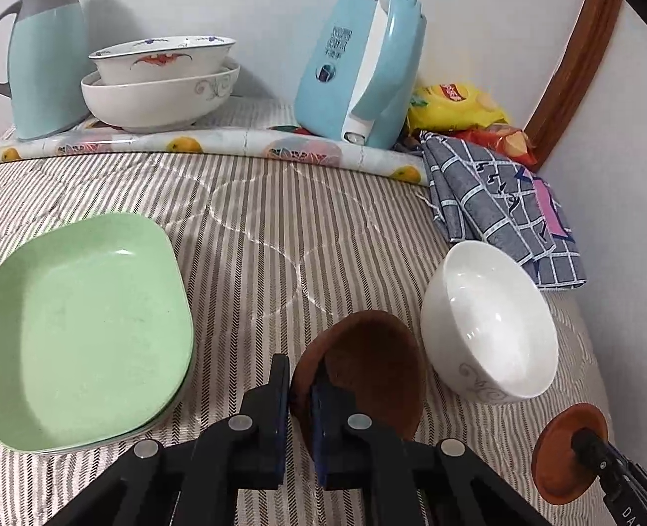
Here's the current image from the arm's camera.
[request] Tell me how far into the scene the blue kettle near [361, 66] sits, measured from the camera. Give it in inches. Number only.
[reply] 10.9
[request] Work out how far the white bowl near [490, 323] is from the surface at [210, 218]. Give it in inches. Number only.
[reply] 9.7
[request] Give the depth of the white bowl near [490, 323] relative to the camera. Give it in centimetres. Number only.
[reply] 22.1
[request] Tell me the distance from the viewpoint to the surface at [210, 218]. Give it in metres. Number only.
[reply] 0.234
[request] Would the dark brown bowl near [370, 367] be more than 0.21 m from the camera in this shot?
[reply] No.
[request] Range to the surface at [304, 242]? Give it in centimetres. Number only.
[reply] 24.6
